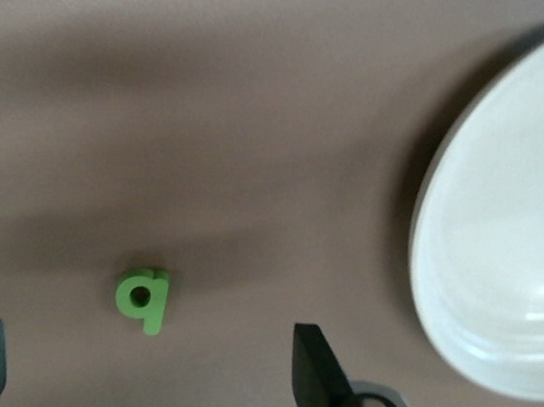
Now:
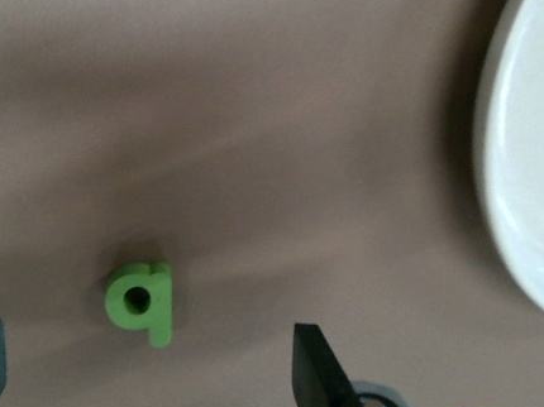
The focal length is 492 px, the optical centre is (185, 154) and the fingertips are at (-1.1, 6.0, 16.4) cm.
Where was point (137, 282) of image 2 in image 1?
[142, 283]
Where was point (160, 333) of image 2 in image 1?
[152, 323]
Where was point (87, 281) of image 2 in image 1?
[104, 273]
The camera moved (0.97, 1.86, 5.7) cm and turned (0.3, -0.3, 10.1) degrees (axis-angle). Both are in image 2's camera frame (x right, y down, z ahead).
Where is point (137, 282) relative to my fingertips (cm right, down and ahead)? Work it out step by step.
Match in image 1: (142, 283)
Lens distortion: small
Without the rotation = (142, 283) rotated by (-0.3, 0.3, -10.1) degrees = (168, 291)
Parallax in x = 168 - 137 = 31 px
Pixels from centre = 168 - 185 = -17 px
Depth = (focal length * move right - pixels from centre * move ahead) / parallax = (492 * 0.97 - (-17) * 5.7) / 31 = (477.24 - (-96.9)) / 31 = 574.14 / 31 = 18.5 cm
Right of the camera = (x - centre x) * depth / focal length = (137 - 185) * 18.5 / 492 = -1.8 cm
Down from the camera = (y - centre y) * depth / focal length = (282 - 154) * 18.5 / 492 = 4.8 cm
From the fingertips = (right, down, depth) - fingertips = (-1.8, 4.8, 18.5) - (-1.1, 6.0, 16.4) = (-0.7, -1.2, 2.1) cm
Would the fingertips close on that exact spot? no
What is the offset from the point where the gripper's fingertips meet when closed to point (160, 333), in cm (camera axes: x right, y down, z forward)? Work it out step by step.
Match in image 1: (152, 323)
Lens distortion: small
Without the rotation = (152, 323) rotated by (-0.3, 0.3, -10.1) degrees = (185, 329)
Parallax in x = 185 - 160 = 25 px
Pixels from centre = 185 - 185 = 0 px
Depth = (focal length * move right - pixels from centre * move ahead) / parallax = (492 * 0.97 - 0 * 5.7) / 25 = (477.24 - 0) / 25 = 477.24 / 25 = 19.1 cm
Right of the camera = (x - centre x) * depth / focal length = (160 - 185) * 19.1 / 492 = -1.0 cm
Down from the camera = (y - centre y) * depth / focal length = (333 - 154) * 19.1 / 492 = 6.9 cm
From the fingertips = (right, down, depth) - fingertips = (-1.0, 6.9, 19.1) - (-1.1, 6.0, 16.4) = (0.1, 0.9, 2.7) cm
Would the fingertips close on that exact spot? no
